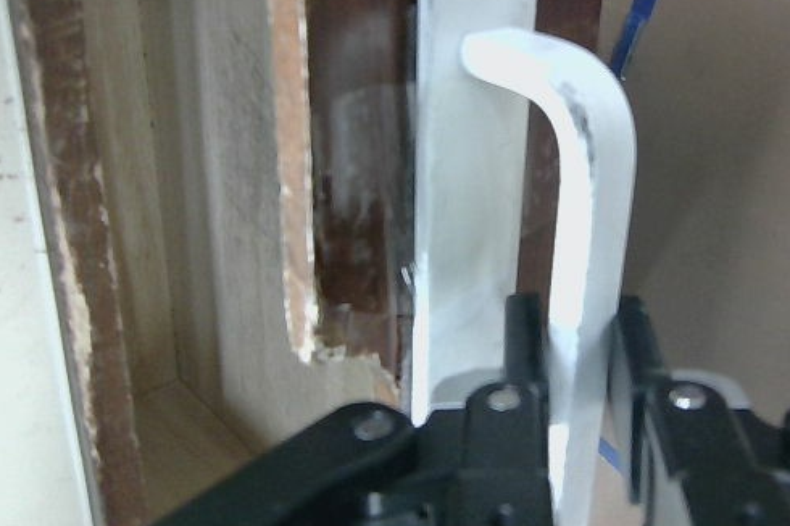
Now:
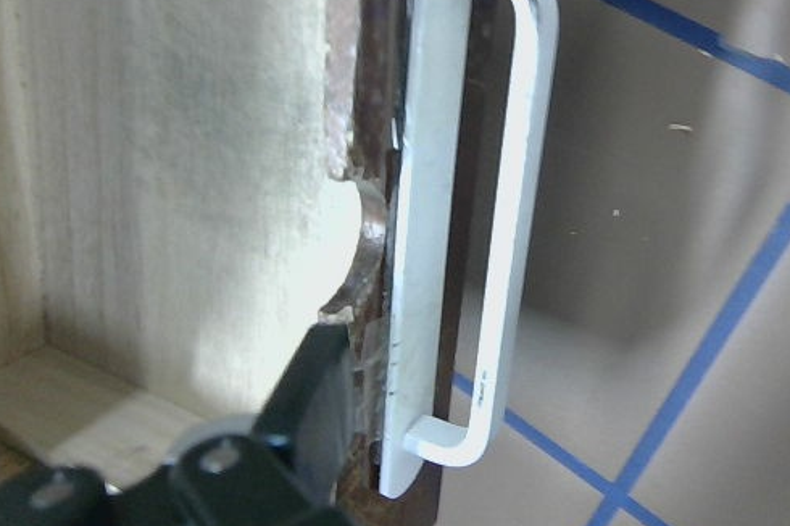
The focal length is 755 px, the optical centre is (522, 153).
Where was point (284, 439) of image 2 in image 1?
on the gripper
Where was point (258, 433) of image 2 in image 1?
on the gripper
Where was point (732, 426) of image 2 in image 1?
out of view
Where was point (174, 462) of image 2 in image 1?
on the gripper
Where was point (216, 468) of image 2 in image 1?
on the gripper
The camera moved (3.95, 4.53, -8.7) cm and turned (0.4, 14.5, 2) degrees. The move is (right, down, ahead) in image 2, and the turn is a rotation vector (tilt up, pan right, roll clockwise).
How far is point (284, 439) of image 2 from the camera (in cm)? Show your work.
In image 1: it moves with the camera, so can't triangulate
Depth by eye ≈ 10.9 cm
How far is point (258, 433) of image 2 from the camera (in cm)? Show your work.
In image 1: it moves with the camera, so can't triangulate
Depth by eye ≈ 10.8 cm
